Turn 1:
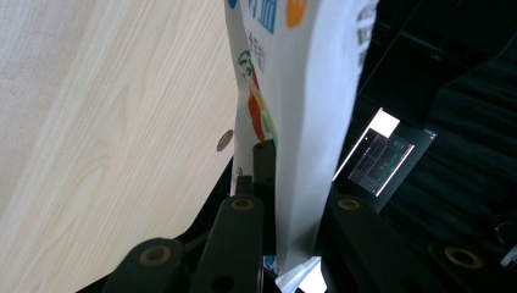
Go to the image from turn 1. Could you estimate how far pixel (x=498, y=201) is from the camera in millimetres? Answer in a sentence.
Pixel (x=498, y=201) is at a depth of 1496 mm.
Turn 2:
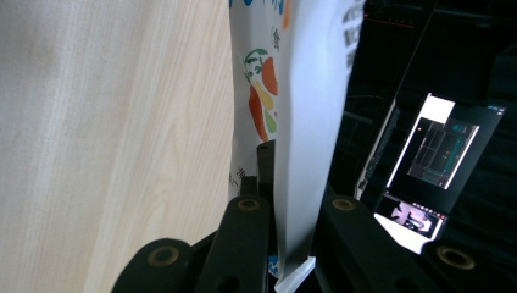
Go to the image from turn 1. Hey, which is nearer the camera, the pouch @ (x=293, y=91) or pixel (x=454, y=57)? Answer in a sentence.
Comparing the pouch @ (x=293, y=91) with pixel (x=454, y=57), the nearer to the camera is the pouch @ (x=293, y=91).
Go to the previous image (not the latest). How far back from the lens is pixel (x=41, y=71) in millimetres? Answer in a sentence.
Pixel (x=41, y=71) appears at a camera distance of 173 mm.
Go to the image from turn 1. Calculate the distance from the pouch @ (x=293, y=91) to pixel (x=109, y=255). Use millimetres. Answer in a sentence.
The pouch @ (x=293, y=91) and pixel (x=109, y=255) are 425 mm apart.
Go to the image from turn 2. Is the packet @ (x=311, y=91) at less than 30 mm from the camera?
no
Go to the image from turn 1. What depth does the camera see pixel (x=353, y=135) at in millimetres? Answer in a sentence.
The camera is separated from pixel (x=353, y=135) by 1324 mm.
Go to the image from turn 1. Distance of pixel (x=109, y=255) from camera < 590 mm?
yes
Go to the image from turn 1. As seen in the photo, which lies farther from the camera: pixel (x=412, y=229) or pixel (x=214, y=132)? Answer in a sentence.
For pixel (x=412, y=229) versus pixel (x=214, y=132), the deeper object is pixel (x=412, y=229).
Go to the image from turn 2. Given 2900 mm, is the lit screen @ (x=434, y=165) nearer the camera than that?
yes
